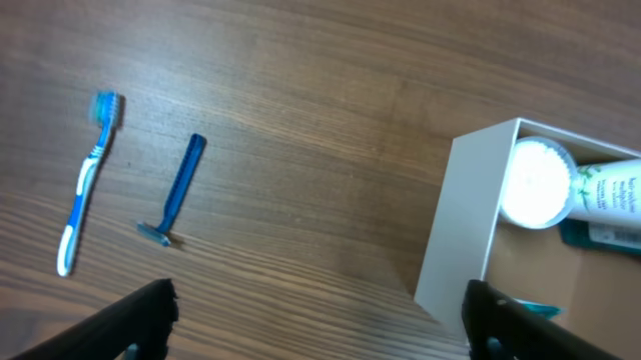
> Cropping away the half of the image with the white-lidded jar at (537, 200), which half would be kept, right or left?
Left.
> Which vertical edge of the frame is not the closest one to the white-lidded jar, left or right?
Left.
